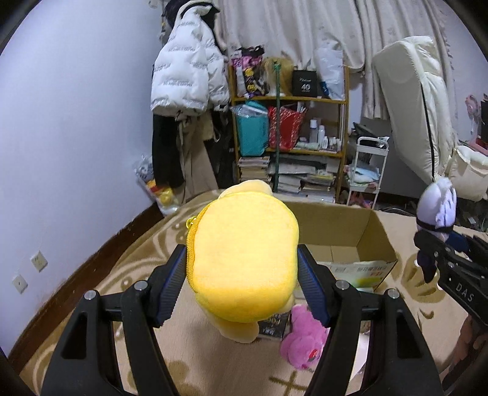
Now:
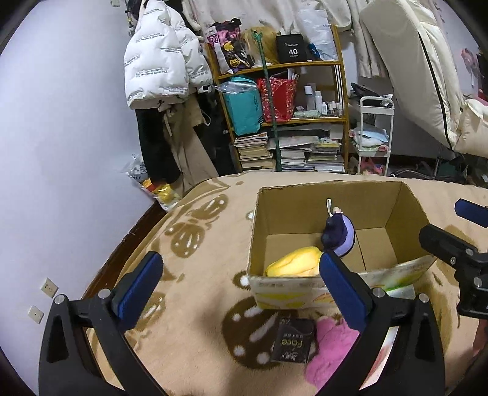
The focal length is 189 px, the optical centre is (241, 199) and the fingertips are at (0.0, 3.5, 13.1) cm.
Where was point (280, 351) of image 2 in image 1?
[261, 326]
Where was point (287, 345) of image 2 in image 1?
[267, 322]
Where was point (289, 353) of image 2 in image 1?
[268, 328]
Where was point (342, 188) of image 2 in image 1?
[323, 209]
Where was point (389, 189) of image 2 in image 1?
[361, 215]
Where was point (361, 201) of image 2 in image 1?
[338, 223]
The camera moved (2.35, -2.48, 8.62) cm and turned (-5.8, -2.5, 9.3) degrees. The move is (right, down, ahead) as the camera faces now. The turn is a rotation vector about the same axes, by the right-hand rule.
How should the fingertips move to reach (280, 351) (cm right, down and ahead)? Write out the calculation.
Match in image 1: (261, 326)
Lens distortion: too large to triangulate
Estimated depth ≈ 17.3 cm
Right of the camera ≈ 4.8 cm
Down from the camera ≈ 18.9 cm
From the fingertips = (right, down, depth) − fingertips = (4.8, 18.9, 17.3) − (0.0, 3.5, 13.1) = (4.8, 15.4, 4.2) cm
Between the fingers? no
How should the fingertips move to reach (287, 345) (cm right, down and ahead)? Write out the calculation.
Match in image 1: (267, 322)
Lens distortion: too large to triangulate
Estimated depth ≈ 17.6 cm
Right of the camera ≈ 5.7 cm
Down from the camera ≈ 18.3 cm
From the fingertips = (right, down, depth) − fingertips = (5.7, 18.3, 17.6) − (0.0, 3.5, 13.1) = (5.7, 14.8, 4.5) cm
Between the fingers? no
